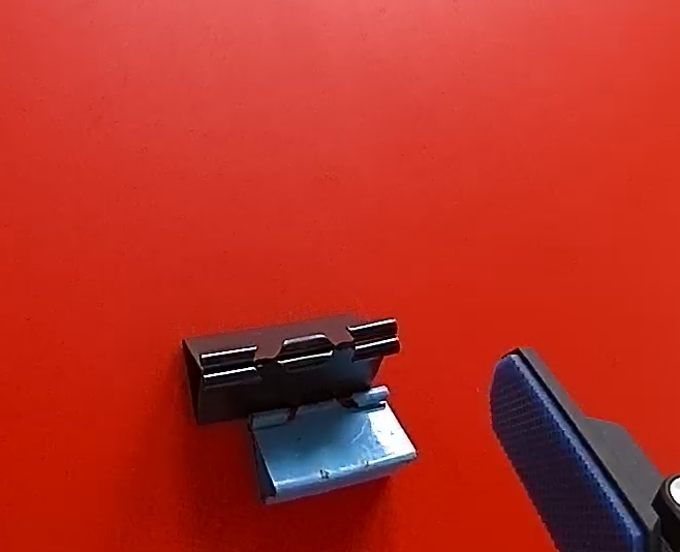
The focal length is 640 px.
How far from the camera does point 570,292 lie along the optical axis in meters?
0.178

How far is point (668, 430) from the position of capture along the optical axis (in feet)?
0.589

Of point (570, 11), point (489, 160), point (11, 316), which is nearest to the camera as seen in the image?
point (11, 316)

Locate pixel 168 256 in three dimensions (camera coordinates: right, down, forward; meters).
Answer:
(-0.038, -0.004, 0.139)

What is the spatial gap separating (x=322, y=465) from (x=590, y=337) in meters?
0.093

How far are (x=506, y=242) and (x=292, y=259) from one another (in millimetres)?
63

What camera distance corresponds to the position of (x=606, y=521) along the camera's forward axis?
0.079 m

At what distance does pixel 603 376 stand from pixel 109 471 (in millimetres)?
135

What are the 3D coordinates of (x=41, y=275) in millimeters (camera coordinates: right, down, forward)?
(-64, 1, 127)

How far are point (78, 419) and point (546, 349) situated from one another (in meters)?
0.120

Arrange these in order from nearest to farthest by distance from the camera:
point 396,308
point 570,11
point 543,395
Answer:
point 543,395, point 396,308, point 570,11

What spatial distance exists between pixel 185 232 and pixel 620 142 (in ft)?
0.498

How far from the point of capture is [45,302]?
0.127 metres

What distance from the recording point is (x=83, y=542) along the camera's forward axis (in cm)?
11.7

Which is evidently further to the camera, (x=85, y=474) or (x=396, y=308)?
(x=396, y=308)

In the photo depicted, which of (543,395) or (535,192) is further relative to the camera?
(535,192)

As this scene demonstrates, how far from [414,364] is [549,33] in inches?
5.12

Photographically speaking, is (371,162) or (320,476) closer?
(320,476)

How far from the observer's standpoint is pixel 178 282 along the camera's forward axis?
0.139 meters

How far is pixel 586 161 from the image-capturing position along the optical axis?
0.194 meters

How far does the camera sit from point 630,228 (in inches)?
7.64

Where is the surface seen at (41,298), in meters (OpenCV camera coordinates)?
(-0.063, 0.006, 0.126)

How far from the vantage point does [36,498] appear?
0.116 m
